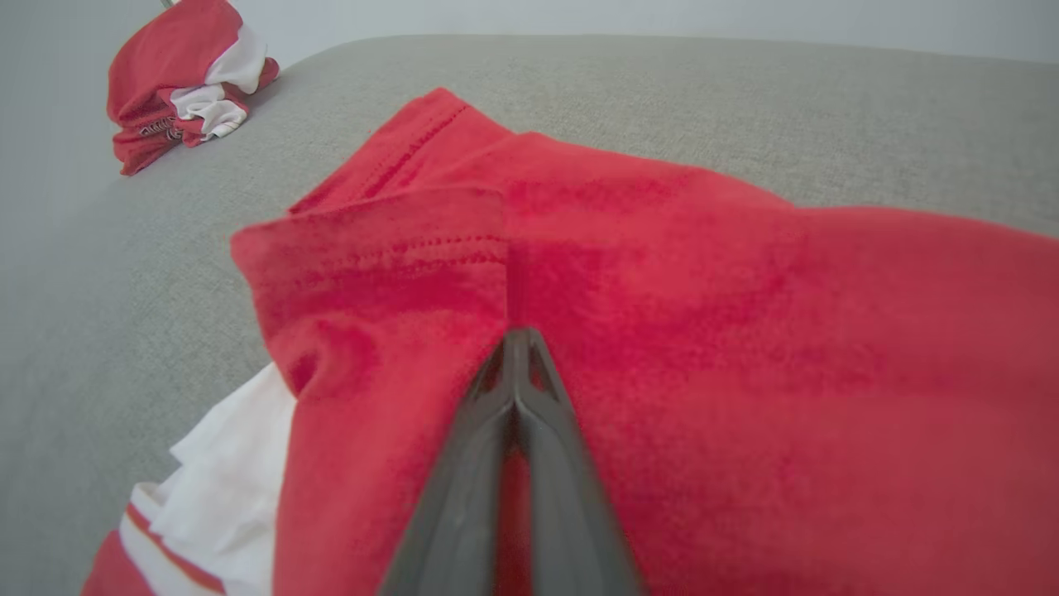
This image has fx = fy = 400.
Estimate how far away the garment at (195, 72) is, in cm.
31.6
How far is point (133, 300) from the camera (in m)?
0.21
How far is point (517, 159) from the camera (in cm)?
14.4
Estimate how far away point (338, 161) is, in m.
0.22
